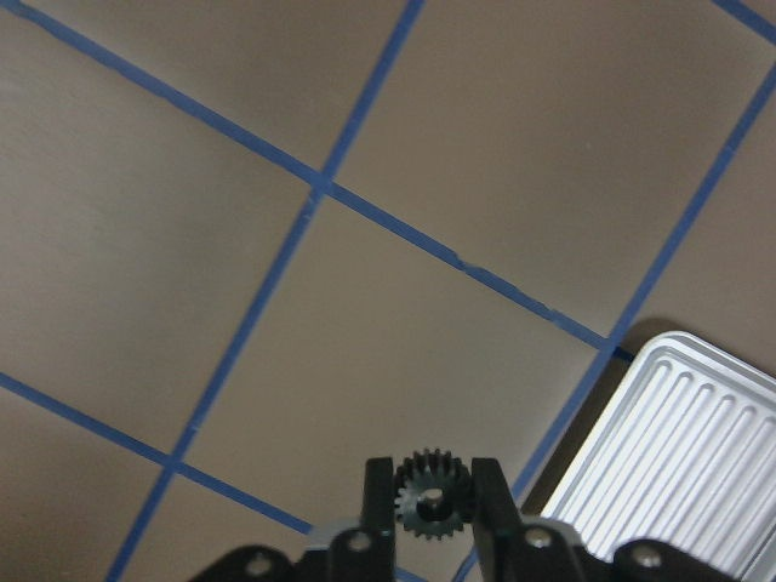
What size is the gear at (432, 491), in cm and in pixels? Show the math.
Physical span ≈ 2.1 cm
Endpoints: (432, 452), (432, 536)
Span in pixels = 536 - 452 = 84 px
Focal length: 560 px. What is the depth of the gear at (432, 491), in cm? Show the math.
Depth = focal length · physical span / span in pixels = 560 · 2.1 / 84 = 14.0 cm
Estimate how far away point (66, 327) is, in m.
0.403
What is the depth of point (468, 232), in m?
0.397
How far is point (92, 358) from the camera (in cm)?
40.8
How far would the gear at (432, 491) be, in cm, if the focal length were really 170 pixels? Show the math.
Depth = focal length · physical span / span in pixels = 170 · 2.1 / 84 = 4.2 cm
